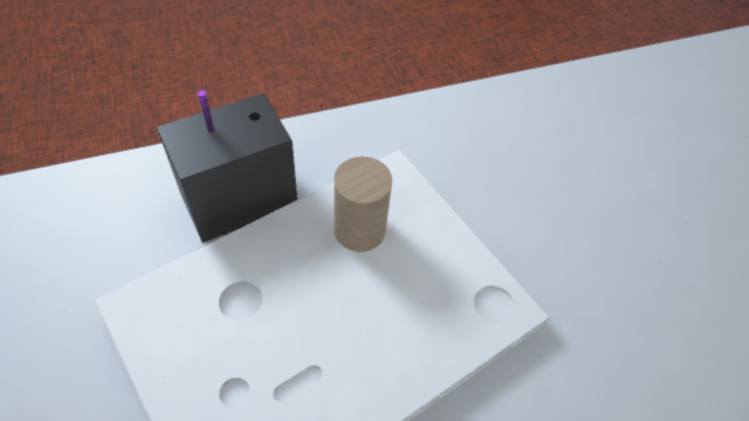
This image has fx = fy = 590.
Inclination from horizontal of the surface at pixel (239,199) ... 90°
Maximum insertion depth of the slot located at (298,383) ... 0.3 cm
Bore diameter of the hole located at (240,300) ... 2.5 cm
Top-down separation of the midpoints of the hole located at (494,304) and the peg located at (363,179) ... 9.7 cm
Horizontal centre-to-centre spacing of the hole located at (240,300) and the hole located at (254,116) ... 9.7 cm
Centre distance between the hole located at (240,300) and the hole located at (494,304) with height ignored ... 15.2 cm
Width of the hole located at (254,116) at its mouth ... 0.7 cm
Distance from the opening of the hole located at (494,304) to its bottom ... 0.4 cm
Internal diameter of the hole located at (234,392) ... 1.6 cm
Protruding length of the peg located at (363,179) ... 5.4 cm
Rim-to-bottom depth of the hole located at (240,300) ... 0.6 cm
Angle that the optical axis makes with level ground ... 55°
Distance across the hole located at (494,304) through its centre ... 2.5 cm
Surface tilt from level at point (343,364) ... 0°
